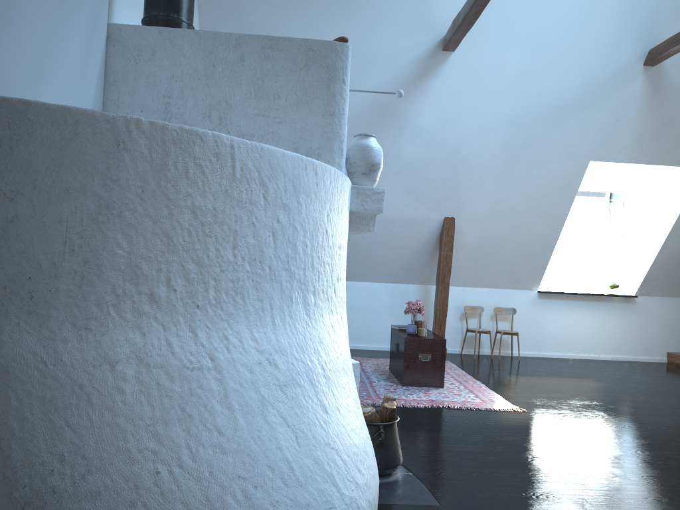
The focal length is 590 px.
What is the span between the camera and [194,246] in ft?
5.97

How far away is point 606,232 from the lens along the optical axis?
2394cm

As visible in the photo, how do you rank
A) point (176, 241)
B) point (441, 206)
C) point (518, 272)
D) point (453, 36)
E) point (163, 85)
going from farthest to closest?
point (518, 272) > point (441, 206) > point (453, 36) > point (163, 85) > point (176, 241)

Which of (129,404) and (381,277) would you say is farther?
(381,277)

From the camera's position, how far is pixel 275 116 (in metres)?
2.91

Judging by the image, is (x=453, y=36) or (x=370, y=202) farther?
(x=453, y=36)

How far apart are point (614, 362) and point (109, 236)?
815 cm

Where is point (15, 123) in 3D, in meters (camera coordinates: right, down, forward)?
(-0.86, -0.35, 1.57)

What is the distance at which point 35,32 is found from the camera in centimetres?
212

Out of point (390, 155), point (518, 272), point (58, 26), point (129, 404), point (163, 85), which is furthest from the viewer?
point (518, 272)

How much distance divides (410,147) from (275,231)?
5.14m

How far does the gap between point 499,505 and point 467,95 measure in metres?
4.70

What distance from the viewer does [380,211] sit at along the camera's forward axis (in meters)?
3.02

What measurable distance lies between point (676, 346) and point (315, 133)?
25.7 ft

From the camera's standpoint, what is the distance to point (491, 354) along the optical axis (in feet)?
26.5

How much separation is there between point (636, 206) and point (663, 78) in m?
2.63

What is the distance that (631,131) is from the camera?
685 centimetres

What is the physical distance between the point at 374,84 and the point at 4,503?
5.71 metres

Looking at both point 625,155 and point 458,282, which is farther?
point 458,282

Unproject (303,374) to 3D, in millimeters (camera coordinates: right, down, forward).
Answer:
(-125, 414, 2033)

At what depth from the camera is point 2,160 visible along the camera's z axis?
1.56 m

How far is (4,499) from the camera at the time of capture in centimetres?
143

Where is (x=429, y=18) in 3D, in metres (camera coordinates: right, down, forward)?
(0.92, -2.41, 6.00)
